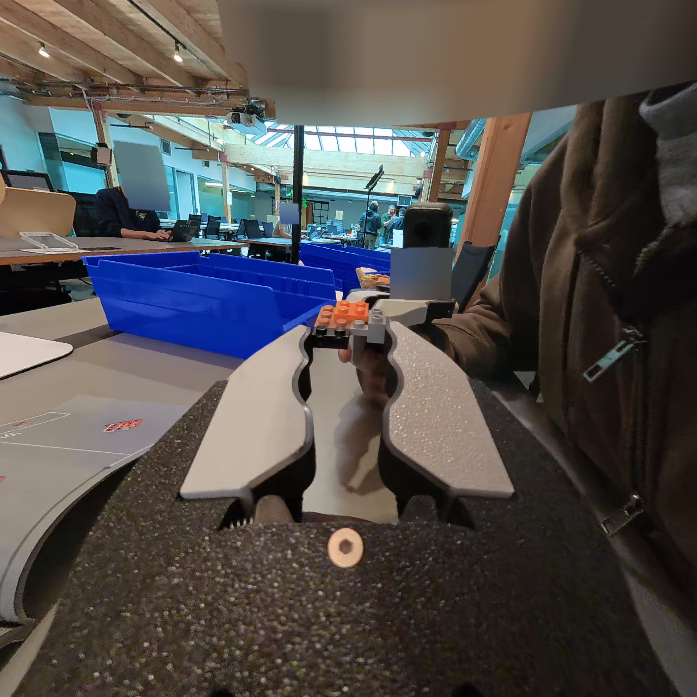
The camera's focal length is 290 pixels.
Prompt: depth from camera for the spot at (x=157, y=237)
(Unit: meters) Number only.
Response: 2.437

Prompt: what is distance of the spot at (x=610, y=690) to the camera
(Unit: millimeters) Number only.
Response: 36

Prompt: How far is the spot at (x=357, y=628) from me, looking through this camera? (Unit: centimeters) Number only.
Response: 4.1

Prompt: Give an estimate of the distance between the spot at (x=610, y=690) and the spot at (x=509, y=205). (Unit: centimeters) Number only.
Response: 557.8

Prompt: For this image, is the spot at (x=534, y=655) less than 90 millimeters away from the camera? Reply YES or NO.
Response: YES.

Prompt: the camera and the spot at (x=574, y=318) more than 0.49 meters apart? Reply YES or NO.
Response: NO.

